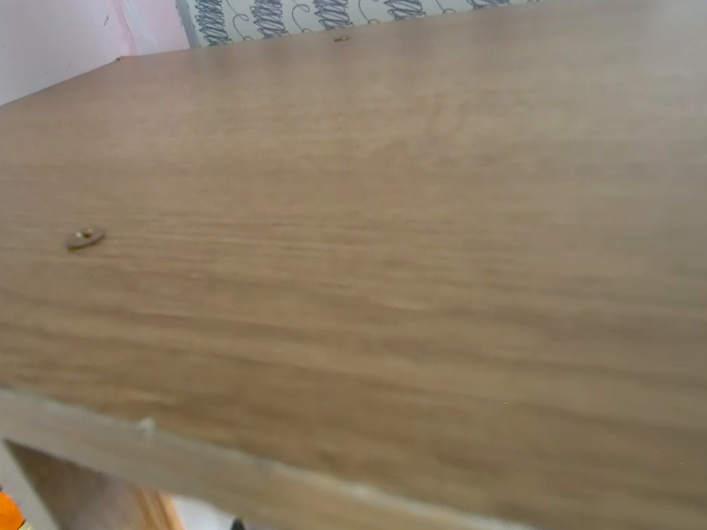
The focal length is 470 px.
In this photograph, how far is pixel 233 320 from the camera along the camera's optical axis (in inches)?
2.44

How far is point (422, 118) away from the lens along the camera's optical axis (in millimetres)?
124

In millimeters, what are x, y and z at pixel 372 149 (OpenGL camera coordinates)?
(3, 25, -110)

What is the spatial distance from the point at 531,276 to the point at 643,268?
0.01m

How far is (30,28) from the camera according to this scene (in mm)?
236

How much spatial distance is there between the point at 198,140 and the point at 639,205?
104mm

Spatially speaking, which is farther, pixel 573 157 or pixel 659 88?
pixel 659 88

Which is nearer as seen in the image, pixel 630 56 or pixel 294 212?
pixel 294 212

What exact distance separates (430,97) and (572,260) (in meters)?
0.08

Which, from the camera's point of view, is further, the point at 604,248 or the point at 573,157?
the point at 573,157

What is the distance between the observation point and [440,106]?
5.14 inches

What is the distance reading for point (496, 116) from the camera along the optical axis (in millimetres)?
119

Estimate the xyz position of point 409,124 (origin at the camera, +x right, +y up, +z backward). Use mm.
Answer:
(12, 32, -121)

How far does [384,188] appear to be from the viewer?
0.09m

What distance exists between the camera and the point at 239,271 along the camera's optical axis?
72mm

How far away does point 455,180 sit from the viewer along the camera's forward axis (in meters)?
0.09

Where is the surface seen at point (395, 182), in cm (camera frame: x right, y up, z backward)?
(0.7, 1.5, -9.4)

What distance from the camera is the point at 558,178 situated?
89 millimetres

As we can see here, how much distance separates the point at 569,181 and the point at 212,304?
63 millimetres

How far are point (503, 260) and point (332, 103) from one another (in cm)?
9.2

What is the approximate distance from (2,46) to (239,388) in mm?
271

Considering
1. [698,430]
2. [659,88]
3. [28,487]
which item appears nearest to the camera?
[698,430]

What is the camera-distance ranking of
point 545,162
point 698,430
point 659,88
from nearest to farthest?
point 698,430, point 545,162, point 659,88
